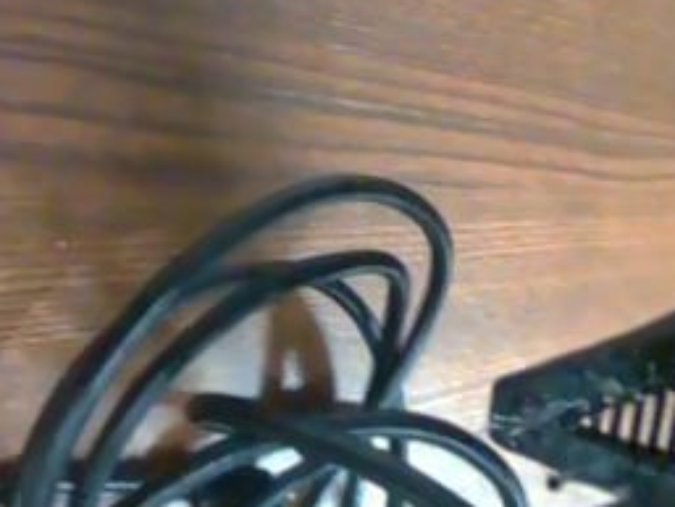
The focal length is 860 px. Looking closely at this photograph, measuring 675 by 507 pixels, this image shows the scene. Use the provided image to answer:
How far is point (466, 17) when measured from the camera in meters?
0.287

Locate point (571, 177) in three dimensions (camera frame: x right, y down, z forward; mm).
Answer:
(92, -30, 325)

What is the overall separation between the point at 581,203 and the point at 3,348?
223mm

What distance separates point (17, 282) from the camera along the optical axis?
191mm

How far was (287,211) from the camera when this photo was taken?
0.232 metres

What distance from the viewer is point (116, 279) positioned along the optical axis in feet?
0.672

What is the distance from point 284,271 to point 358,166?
1.83 inches

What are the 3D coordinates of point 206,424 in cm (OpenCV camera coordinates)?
(-3.2, 4.2, 21.6)

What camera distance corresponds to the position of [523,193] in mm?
306

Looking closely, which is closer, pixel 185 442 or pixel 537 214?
pixel 185 442

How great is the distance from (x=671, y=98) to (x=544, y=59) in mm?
98

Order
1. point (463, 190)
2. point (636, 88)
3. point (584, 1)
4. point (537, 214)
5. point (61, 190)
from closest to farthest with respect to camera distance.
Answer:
point (61, 190), point (463, 190), point (537, 214), point (584, 1), point (636, 88)

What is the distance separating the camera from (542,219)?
31.3 centimetres

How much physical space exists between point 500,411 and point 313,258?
73 millimetres

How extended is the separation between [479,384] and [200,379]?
4.27 inches

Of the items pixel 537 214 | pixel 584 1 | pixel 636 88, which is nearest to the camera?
pixel 537 214

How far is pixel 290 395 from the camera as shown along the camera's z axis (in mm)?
236

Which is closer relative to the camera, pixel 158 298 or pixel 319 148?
pixel 158 298

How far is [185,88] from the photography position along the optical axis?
0.218 metres

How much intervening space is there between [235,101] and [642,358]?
12.1 cm

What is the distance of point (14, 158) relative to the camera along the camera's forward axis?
0.191 metres

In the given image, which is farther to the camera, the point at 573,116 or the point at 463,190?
the point at 573,116

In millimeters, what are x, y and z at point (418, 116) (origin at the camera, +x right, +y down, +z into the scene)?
(27, -43, 271)
